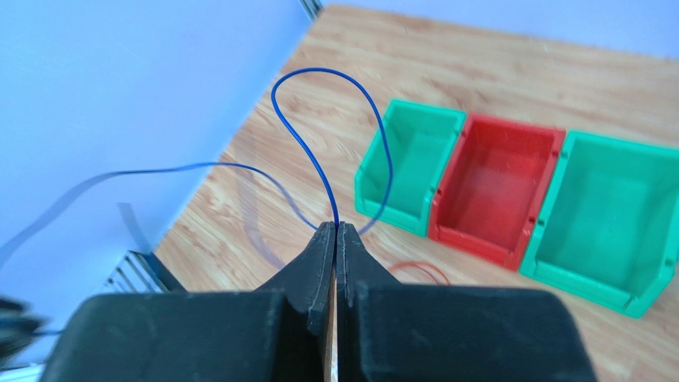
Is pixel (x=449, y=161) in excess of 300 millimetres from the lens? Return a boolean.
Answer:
True
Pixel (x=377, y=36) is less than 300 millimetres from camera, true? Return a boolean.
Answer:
False
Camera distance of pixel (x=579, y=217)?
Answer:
Maybe 441 millimetres.
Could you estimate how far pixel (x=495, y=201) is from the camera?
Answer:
It's about 491 millimetres away.
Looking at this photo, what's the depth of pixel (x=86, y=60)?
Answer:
It's about 563 millimetres away.
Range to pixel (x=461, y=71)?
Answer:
Maybe 597 millimetres.
